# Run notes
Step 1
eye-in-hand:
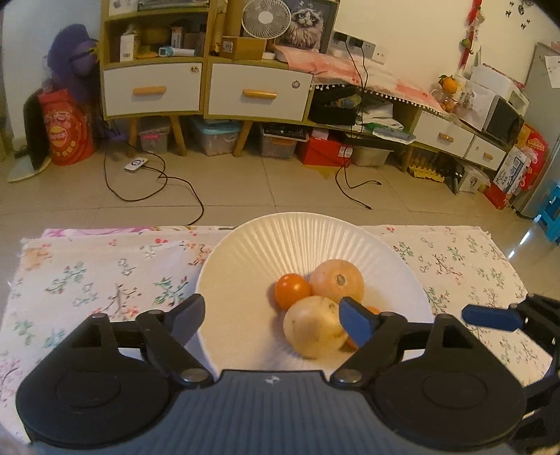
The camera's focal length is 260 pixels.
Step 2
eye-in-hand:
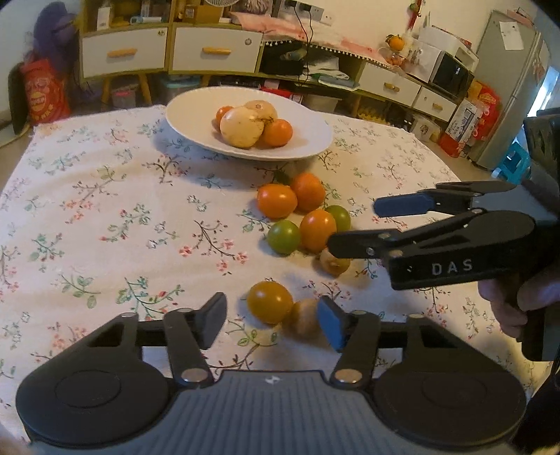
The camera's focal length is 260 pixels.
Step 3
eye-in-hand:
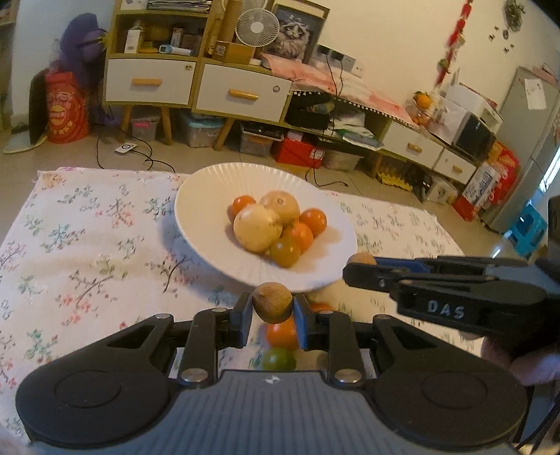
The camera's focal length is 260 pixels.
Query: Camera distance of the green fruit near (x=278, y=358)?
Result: 19.0 cm
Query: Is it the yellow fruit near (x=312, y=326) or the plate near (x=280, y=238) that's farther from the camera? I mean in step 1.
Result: the plate
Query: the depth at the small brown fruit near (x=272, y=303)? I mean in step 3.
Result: 14.6 cm
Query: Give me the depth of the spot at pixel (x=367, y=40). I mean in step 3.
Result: 101.4 cm
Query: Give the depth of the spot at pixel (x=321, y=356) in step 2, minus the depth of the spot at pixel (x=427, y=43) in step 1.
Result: -72.9 cm
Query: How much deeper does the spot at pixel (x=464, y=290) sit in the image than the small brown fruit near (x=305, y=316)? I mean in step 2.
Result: 6.9 cm
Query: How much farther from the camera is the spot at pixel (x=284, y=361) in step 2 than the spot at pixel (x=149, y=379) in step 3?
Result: 10.6 cm
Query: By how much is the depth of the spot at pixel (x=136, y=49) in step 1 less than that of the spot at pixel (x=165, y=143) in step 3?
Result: 40.1 cm
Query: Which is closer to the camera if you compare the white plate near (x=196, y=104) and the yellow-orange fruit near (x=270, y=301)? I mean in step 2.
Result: the yellow-orange fruit
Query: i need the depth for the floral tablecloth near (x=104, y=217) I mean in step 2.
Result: 19.7 cm
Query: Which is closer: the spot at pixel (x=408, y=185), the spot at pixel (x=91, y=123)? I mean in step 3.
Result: the spot at pixel (x=91, y=123)
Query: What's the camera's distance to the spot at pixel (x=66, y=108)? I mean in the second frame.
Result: 81.1 cm
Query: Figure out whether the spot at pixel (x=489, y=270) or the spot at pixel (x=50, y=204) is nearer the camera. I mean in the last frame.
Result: the spot at pixel (x=489, y=270)
